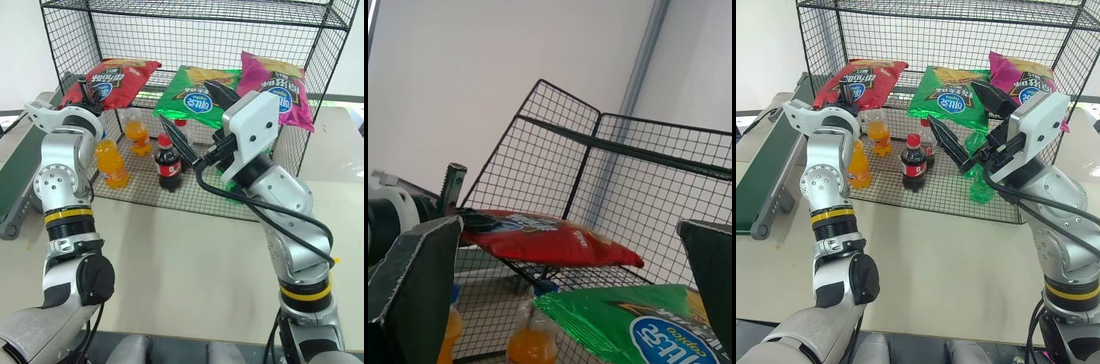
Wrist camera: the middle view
How far does pixel (440,342) lie from the point of view of this shot (inches)? Return JSON. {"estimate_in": 3.1}
Quick one: depth of pixel (667,348) (inches)? Return JSON. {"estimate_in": 7.5}
Do you think pixel (386,229) or pixel (711,251) is closer to the camera? Return JSON. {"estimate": "pixel (711,251)"}
Depth to pixel (698,329), please. Use inches. Return JSON. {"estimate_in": 8.8}
